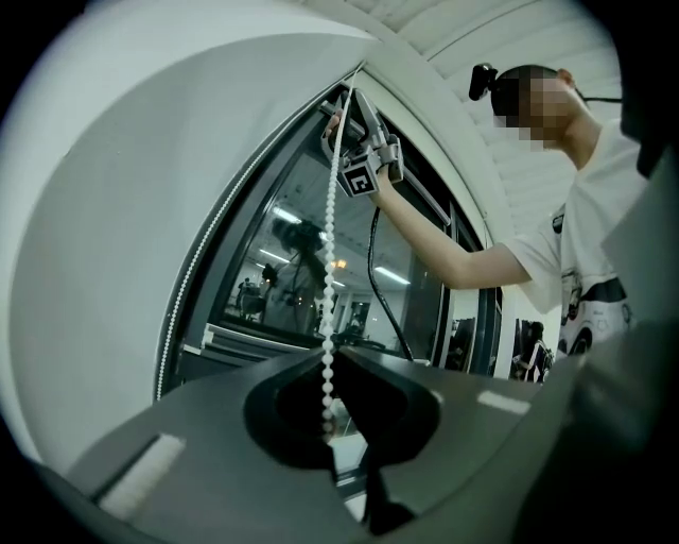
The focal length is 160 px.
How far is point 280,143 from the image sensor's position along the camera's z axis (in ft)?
0.981

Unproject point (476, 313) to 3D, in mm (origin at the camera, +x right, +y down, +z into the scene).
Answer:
(1637, 524, 1509)

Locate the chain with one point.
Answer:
(331, 266)

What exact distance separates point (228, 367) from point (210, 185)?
1.029ft

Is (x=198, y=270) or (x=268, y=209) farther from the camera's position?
(x=268, y=209)

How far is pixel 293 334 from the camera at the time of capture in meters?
0.294

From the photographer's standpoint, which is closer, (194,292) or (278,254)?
(194,292)

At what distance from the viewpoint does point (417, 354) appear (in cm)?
51.5

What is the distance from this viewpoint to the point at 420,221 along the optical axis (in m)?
0.287

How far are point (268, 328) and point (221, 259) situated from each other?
14.7 centimetres

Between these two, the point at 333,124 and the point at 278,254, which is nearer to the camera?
the point at 333,124

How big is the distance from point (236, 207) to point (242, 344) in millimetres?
232

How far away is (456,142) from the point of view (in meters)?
0.797

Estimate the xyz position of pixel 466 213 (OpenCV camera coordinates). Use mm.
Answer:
(829, -367, 844)

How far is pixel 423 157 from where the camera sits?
25.06 inches

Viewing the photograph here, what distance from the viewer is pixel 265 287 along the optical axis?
283mm

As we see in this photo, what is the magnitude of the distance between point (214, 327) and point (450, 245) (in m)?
0.444

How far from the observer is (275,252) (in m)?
0.302
